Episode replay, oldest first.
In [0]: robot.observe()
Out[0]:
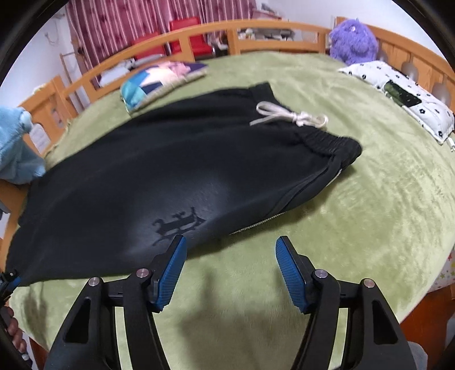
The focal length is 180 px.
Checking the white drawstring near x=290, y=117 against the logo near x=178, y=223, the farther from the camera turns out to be the white drawstring.
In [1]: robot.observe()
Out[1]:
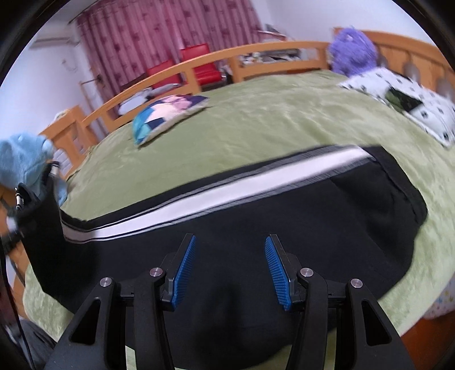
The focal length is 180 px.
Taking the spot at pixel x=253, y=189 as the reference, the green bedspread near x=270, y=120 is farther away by 222 mm.
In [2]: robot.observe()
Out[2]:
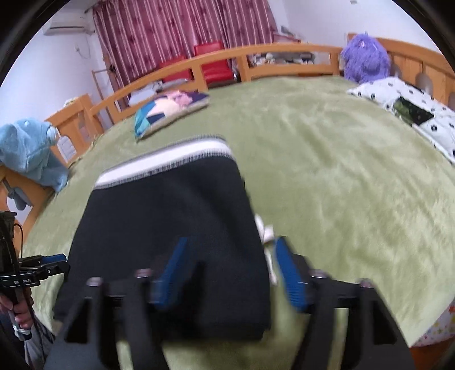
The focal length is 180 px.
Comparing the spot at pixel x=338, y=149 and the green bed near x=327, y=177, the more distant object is the spot at pixel x=338, y=149.
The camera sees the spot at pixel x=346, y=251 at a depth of 163 mm.
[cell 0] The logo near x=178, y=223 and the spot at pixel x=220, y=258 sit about 67 mm from each other.
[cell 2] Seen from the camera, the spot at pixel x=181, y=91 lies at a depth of 711 mm.
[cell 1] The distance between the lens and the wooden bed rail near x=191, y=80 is 881 mm.
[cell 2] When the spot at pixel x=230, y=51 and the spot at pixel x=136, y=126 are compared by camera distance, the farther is the spot at pixel x=230, y=51.
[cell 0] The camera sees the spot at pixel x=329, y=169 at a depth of 189 mm.
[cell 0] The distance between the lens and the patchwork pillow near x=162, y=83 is 490 mm.
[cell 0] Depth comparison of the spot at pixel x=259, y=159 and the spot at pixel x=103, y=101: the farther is the spot at pixel x=103, y=101.
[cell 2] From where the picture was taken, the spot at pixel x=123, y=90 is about 850 mm away.
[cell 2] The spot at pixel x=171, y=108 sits 619 mm from the camera.
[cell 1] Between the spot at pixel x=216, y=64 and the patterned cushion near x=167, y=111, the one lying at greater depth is the spot at pixel x=216, y=64.
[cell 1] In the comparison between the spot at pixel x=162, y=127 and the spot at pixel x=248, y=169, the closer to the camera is the spot at pixel x=248, y=169.
